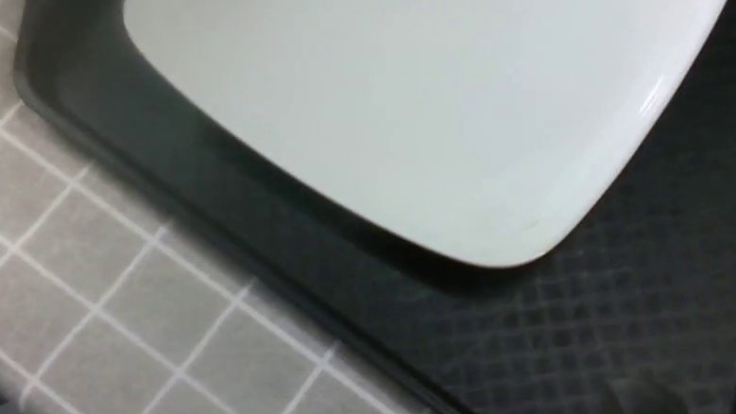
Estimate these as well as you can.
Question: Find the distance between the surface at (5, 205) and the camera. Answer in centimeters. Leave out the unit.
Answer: 39.4

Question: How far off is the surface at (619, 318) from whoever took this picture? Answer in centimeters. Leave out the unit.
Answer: 37.2

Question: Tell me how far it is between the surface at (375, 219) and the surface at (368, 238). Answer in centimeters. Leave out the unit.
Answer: 1.9

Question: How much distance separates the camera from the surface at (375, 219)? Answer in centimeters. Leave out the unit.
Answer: 36.8

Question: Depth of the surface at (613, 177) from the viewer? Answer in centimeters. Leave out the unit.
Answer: 37.0

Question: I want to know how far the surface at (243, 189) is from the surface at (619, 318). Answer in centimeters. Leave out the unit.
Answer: 17.7

